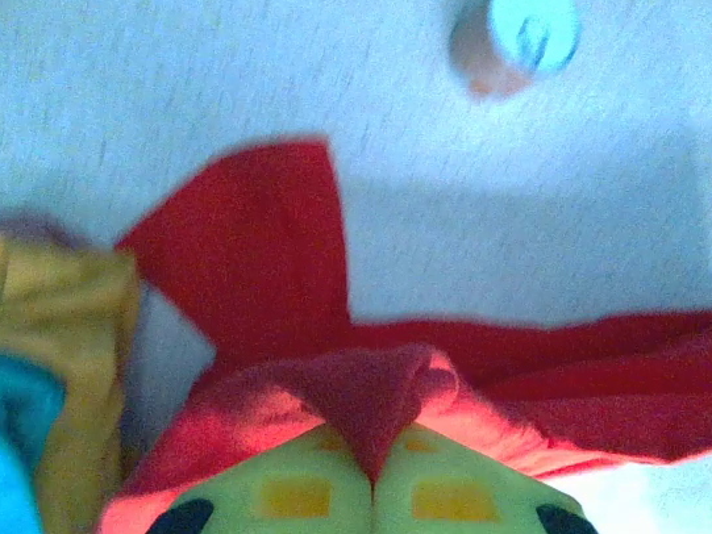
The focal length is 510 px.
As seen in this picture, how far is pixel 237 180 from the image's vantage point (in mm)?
346

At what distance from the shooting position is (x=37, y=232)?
307 mm

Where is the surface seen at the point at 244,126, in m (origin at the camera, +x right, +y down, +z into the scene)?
(-0.077, -0.097, 0.353)

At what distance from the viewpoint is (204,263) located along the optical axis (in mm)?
335

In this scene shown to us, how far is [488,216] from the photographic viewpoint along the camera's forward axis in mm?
406

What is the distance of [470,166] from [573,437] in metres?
0.21

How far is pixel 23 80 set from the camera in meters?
0.32

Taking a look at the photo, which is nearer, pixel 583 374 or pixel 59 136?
pixel 59 136

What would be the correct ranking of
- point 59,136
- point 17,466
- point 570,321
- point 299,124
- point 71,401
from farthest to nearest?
point 570,321 → point 299,124 → point 59,136 → point 71,401 → point 17,466

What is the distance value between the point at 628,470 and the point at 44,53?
21.44 inches

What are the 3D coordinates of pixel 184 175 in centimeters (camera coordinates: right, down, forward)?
(-11.4, -6.1, 34.1)

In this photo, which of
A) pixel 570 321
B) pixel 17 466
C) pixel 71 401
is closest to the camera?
pixel 17 466

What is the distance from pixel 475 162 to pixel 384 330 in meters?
0.15

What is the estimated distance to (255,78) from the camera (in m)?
0.36

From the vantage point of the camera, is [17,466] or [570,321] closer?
[17,466]

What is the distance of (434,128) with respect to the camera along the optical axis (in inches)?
15.54

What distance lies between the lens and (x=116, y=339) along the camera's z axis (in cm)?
27.4

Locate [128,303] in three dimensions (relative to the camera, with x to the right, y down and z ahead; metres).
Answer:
(-0.128, 0.020, 0.289)

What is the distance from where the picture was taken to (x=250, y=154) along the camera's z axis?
1.151 ft

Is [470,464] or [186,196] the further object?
[186,196]

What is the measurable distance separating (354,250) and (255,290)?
77 mm

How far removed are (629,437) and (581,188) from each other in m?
0.21
